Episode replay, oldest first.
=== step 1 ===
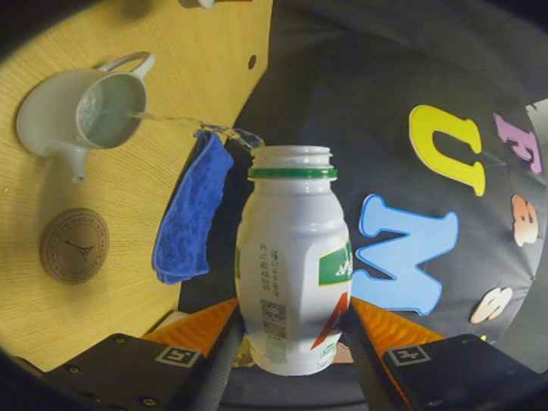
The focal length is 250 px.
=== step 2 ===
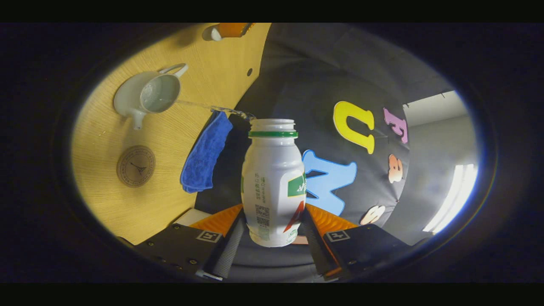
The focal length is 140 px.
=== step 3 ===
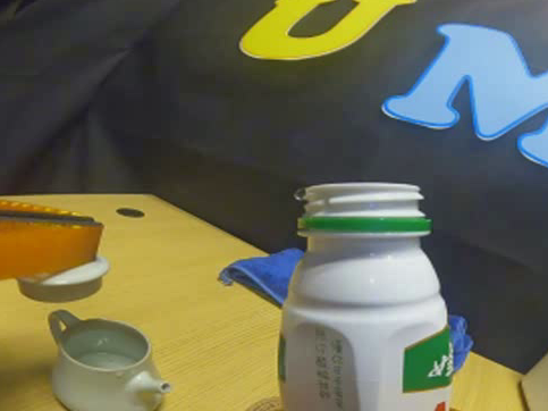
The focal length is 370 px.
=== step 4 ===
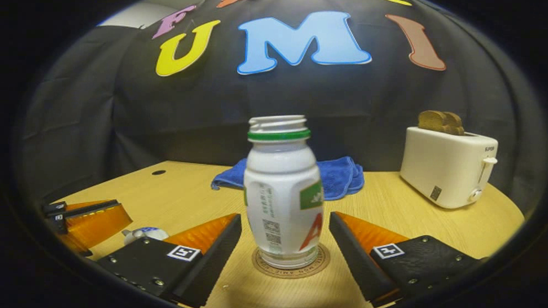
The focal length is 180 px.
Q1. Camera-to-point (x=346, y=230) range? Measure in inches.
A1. The depth is 4.1 inches.

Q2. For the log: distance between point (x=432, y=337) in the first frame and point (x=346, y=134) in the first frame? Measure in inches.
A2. Looks like 21.5 inches.

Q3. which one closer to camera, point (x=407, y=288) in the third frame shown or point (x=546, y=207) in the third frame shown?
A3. Closer: point (x=407, y=288) in the third frame shown

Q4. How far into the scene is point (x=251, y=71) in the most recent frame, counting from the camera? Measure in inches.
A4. Maybe 17.7 inches.

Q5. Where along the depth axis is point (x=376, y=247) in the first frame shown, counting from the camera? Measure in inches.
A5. 20.7 inches from the camera.

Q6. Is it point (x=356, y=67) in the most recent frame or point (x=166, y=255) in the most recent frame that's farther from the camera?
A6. Point (x=356, y=67) in the most recent frame sits farther back.

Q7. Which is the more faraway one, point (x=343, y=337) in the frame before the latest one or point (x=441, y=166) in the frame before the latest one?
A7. Point (x=441, y=166) in the frame before the latest one is more distant.

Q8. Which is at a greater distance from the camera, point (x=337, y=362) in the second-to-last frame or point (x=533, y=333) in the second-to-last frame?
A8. That would be point (x=533, y=333) in the second-to-last frame.

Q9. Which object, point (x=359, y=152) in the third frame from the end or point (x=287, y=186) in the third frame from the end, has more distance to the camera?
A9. Point (x=359, y=152) in the third frame from the end is farther.

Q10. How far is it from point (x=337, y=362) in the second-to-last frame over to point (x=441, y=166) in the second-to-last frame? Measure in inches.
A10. It's about 18.8 inches.

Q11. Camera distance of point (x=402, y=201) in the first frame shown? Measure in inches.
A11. It's 20.8 inches away.

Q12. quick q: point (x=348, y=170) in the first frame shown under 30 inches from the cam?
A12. Yes

